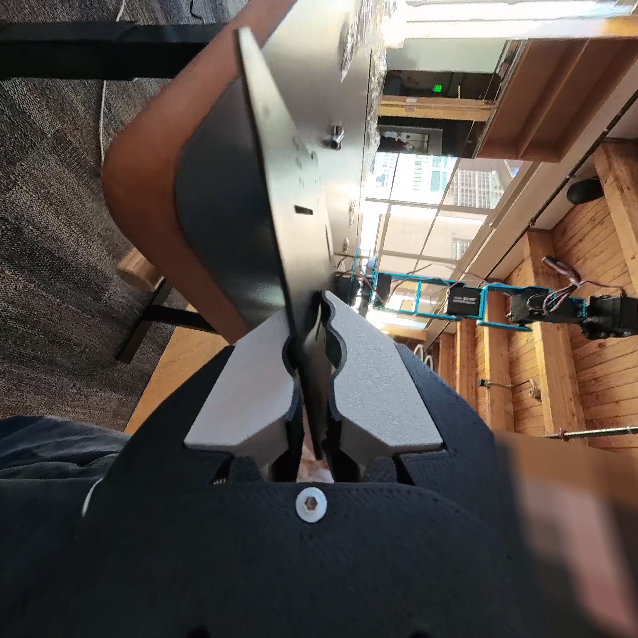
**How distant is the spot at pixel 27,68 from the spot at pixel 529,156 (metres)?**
around 3.846 m

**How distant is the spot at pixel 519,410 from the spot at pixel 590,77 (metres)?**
around 3.720 m

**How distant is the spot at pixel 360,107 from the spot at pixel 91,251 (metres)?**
around 1.179 m

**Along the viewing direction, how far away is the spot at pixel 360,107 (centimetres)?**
around 47.4 cm

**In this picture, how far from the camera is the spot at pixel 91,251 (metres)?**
around 1.089 m

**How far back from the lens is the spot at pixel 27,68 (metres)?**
around 0.401 m

